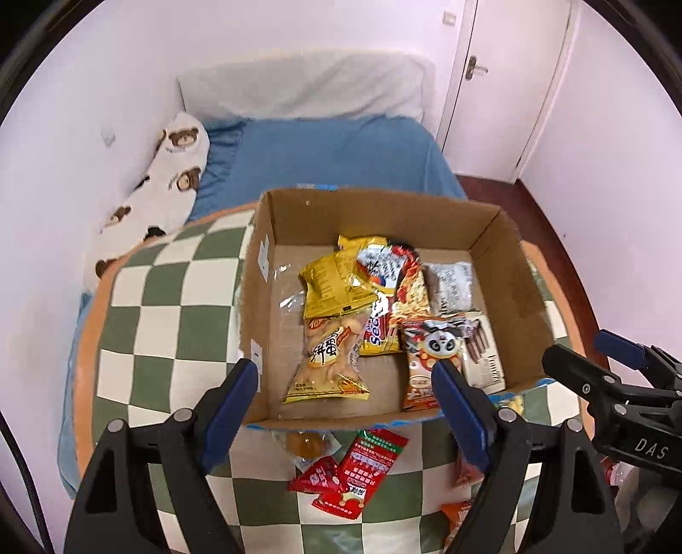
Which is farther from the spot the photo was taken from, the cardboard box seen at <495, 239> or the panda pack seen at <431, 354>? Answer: the cardboard box
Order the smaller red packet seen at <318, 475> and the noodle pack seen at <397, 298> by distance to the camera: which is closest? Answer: the smaller red packet
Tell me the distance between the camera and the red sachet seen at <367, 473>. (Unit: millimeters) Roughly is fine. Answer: 256 mm
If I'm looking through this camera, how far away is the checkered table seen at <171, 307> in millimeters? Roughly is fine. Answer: 309 mm
